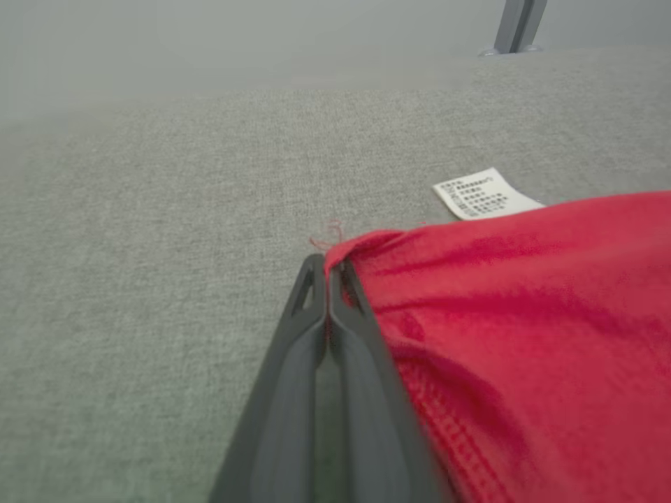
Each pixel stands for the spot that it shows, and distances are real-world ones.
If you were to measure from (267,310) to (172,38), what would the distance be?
0.48 metres

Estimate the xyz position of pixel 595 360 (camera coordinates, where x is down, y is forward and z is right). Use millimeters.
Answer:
(28, 86, 66)

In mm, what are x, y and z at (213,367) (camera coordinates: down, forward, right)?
(32, 95, -34)

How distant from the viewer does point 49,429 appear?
88mm

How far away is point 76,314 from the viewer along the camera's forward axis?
11.0 centimetres

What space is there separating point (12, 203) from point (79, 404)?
0.12 m

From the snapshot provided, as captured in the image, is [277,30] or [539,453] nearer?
[539,453]

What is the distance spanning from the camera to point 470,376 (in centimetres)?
8.6

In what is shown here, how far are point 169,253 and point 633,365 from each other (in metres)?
0.14

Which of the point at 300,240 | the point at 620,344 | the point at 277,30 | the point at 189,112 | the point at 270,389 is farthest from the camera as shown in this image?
the point at 277,30

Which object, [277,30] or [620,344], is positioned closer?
[620,344]

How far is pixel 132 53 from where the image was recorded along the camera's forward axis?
439mm

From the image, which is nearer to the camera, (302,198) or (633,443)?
(633,443)

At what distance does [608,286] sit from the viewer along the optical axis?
0.310 ft

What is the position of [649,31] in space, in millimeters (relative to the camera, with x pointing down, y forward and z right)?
(-329, 474, 469)

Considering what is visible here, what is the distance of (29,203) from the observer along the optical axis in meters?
0.15

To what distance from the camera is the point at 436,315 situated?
0.321ft

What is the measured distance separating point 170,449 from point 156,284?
0.05 m

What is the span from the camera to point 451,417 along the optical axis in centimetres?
8.3

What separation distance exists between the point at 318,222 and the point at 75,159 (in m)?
0.14

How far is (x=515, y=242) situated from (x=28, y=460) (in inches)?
5.81

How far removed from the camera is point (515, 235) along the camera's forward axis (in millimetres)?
109

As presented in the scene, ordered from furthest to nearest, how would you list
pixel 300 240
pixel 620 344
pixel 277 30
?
pixel 277 30
pixel 300 240
pixel 620 344
